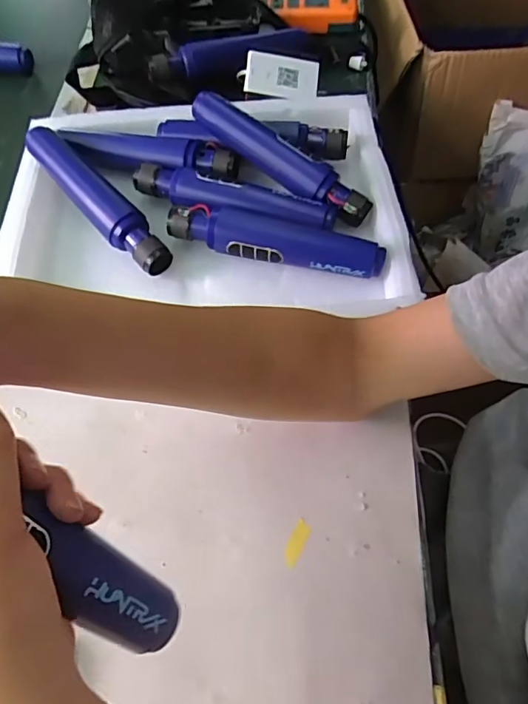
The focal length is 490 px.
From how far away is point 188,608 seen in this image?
31.5 cm

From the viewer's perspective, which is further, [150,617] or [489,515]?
[489,515]

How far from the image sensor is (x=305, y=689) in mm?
300

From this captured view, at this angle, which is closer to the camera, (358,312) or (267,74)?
(358,312)

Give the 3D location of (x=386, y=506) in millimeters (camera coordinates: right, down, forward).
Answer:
(88, 110, 351)

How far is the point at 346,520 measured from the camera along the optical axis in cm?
34.9

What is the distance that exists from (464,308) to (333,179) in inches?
8.15

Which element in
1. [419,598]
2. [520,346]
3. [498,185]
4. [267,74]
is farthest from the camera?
[498,185]

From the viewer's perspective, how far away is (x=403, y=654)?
0.307m

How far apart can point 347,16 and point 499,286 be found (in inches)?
21.24

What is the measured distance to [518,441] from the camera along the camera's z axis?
1.552 ft

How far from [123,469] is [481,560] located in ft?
1.010

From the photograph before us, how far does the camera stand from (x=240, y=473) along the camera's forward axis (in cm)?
36.9

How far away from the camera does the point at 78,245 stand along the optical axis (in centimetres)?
45.9

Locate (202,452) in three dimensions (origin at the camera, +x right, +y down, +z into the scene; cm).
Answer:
(-4.7, 7.7, 37.6)

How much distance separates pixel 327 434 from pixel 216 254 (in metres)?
0.188

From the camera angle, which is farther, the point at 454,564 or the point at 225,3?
the point at 225,3

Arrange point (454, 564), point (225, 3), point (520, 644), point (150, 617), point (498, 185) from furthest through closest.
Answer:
point (498, 185)
point (225, 3)
point (454, 564)
point (520, 644)
point (150, 617)

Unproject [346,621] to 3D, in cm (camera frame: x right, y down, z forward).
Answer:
(5.3, 17.4, 31.6)

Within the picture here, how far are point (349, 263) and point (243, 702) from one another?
1.055 feet

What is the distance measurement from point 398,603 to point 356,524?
5.5 centimetres

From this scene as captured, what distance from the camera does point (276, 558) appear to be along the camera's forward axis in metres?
0.336

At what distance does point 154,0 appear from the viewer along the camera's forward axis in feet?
1.909
